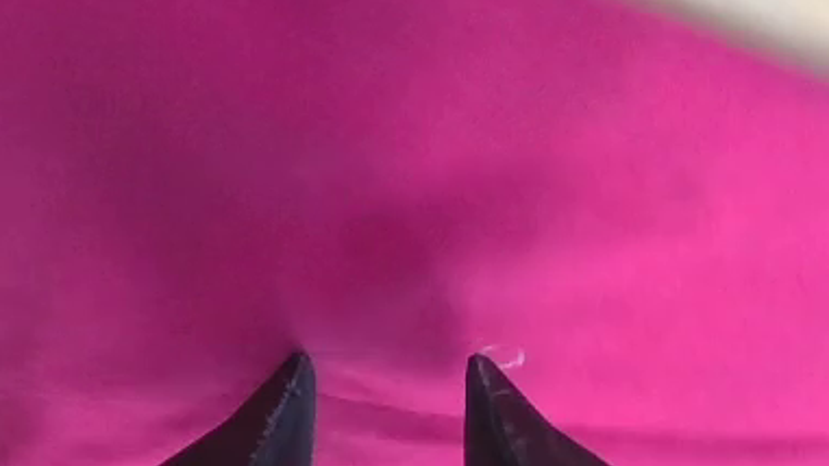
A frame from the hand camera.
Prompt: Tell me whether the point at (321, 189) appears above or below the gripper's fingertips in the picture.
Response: Above.

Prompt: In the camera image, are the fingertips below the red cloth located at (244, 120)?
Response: Yes.

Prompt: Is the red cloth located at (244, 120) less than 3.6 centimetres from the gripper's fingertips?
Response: No.

